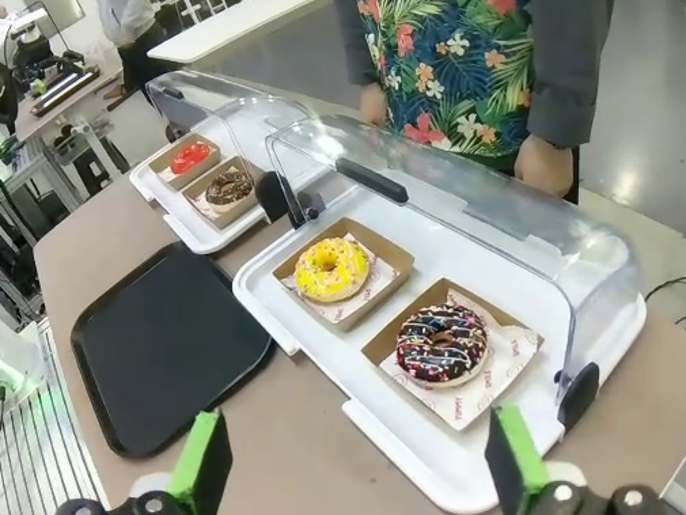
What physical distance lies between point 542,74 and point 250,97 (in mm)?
419

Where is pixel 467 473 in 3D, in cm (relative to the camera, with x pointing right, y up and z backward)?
(11.4, -19.6, -40.6)

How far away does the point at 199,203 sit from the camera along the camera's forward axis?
86.6 cm

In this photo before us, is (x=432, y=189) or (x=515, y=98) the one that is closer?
(x=432, y=189)

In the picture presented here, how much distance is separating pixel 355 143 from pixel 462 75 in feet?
0.73

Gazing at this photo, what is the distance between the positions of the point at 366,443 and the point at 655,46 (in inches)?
126.39

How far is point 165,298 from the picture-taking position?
0.72 metres

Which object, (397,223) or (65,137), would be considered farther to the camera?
(65,137)

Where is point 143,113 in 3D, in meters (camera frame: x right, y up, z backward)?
(-1.439, 1.047, -3.238)

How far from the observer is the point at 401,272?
0.58 meters

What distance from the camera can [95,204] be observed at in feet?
3.39

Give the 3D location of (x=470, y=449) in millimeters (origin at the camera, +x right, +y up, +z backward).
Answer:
(120, -178, -422)

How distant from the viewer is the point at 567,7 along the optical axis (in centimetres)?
45.3

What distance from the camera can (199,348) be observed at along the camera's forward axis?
0.62 metres

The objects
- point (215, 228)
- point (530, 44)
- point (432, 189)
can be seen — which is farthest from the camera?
point (215, 228)

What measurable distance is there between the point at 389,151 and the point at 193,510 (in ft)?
1.48

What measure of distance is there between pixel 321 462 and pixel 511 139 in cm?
51.2

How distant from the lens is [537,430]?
398 mm

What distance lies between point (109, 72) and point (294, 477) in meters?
1.87

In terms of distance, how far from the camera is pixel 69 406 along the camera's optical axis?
2.538ft

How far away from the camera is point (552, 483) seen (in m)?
0.09

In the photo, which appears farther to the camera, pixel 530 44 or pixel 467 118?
pixel 467 118

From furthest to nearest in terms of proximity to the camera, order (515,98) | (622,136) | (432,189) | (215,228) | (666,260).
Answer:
(622,136) > (666,260) > (215,228) > (515,98) > (432,189)
